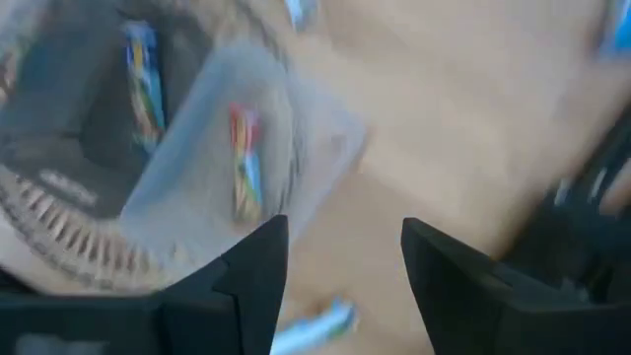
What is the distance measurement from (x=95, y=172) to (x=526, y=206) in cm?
45.3

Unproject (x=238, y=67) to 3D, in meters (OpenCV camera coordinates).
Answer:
(-0.070, -0.099, 0.291)

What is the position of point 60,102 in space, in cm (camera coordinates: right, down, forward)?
(-26.0, -7.6, 32.5)

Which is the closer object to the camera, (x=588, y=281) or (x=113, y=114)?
(x=588, y=281)

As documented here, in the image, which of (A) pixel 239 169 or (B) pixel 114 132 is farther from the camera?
(B) pixel 114 132

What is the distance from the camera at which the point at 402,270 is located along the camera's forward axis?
342 millimetres

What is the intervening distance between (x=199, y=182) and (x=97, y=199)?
0.096 metres

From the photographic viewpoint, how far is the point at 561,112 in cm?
31.1

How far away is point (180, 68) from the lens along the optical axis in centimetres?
34.1

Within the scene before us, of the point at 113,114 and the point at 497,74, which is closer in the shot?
the point at 497,74

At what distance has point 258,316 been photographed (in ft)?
0.237

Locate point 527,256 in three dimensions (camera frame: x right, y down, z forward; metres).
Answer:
(0.207, 0.078, 0.309)

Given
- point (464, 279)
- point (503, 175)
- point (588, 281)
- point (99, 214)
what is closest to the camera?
point (464, 279)

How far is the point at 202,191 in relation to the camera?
1.153 feet

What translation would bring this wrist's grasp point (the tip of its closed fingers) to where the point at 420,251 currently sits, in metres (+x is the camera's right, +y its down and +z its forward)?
(0.018, 0.002, -0.022)

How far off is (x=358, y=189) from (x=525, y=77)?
0.198 m

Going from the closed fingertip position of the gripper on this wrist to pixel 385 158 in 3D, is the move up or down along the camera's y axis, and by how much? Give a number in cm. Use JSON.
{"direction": "up", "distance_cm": 3.7}

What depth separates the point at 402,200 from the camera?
13.23 inches

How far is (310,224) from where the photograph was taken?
0.348 metres

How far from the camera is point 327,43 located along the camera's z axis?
1.084 feet

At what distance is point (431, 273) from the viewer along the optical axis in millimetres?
81

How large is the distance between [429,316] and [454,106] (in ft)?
0.925

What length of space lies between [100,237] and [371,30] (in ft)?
1.251

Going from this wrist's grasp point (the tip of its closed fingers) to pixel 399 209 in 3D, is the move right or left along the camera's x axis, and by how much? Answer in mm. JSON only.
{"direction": "right", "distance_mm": 78}

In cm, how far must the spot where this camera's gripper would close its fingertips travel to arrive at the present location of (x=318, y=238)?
24.5

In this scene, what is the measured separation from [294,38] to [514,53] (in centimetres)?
21.9

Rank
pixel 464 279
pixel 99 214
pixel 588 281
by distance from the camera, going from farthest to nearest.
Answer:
pixel 99 214 > pixel 588 281 > pixel 464 279
